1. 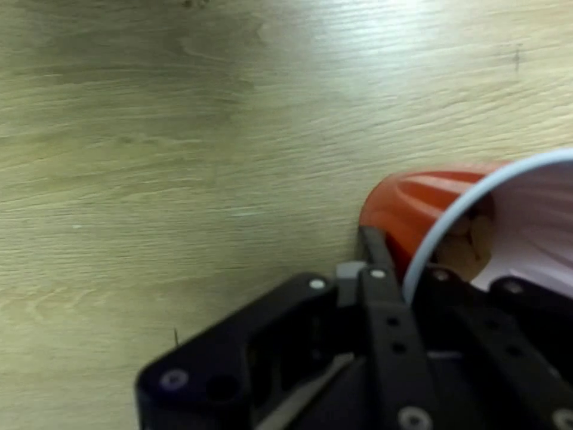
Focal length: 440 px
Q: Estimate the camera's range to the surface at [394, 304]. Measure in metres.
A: 0.105 meters
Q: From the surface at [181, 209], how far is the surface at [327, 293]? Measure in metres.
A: 0.198 meters
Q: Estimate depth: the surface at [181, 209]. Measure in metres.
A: 0.297 meters
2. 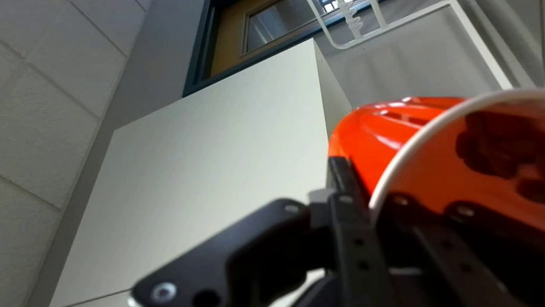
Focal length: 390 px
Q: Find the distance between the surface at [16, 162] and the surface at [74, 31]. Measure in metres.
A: 0.887 meters
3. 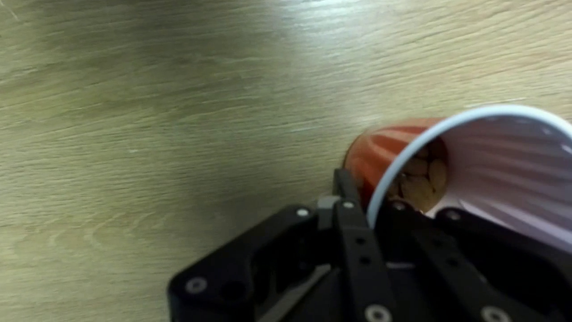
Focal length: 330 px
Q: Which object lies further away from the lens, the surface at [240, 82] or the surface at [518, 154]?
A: the surface at [240, 82]
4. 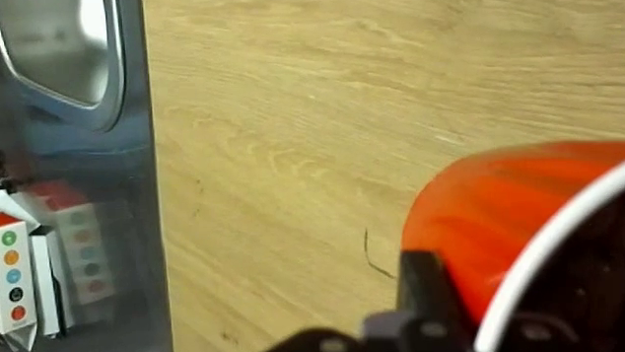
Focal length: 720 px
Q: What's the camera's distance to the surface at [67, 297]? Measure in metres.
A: 1.146 meters
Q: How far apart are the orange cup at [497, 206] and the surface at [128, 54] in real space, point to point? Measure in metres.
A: 0.624 meters
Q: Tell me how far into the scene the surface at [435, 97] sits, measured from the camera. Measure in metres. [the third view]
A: 0.225 meters
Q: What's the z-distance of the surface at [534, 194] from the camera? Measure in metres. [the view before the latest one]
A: 0.158 meters
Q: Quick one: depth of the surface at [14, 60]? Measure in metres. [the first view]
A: 0.289 meters
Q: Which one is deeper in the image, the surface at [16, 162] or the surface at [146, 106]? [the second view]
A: the surface at [146, 106]
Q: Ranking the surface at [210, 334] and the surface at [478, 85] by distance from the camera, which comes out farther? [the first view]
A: the surface at [478, 85]
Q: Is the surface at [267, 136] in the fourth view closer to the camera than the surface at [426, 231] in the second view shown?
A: no
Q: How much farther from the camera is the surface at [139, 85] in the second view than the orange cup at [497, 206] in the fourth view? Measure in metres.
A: 2.351 meters
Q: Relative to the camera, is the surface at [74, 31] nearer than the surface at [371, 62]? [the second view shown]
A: no
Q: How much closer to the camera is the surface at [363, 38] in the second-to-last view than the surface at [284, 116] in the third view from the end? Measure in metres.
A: 0.769 meters
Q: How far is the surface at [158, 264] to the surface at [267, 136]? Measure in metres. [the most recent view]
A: 0.305 meters
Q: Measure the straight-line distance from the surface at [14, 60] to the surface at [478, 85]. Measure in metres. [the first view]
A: 0.296 meters
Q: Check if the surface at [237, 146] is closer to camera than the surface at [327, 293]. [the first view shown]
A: no
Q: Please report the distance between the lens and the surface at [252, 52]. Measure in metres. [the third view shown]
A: 0.218 meters
